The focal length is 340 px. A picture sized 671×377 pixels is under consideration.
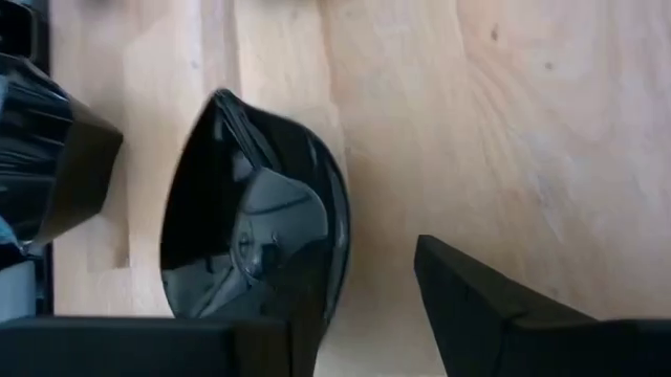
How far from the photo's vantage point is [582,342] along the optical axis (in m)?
0.043

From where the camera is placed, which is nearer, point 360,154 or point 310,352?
point 310,352

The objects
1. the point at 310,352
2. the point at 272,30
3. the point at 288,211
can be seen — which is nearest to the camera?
the point at 310,352

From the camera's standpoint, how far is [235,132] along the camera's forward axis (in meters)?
0.111

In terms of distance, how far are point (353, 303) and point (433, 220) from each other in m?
0.042

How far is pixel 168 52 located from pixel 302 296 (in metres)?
0.172

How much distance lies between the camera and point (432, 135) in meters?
0.111

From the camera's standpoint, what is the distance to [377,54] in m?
0.122

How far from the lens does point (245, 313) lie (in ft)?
0.192

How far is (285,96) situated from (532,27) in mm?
90

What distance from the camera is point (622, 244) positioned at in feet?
0.283

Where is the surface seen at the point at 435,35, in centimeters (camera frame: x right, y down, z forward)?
(3.3, -5.2, 11.2)

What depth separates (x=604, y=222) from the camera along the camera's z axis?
0.088 metres

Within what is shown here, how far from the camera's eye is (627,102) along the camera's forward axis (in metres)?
0.087

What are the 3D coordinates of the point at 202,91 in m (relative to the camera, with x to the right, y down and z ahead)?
(-0.066, -0.049, 0.166)

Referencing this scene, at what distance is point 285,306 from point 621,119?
96mm

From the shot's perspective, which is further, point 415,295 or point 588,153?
point 415,295

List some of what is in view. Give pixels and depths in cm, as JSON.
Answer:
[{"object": "plate", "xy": [253, 241], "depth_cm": 11.0}]
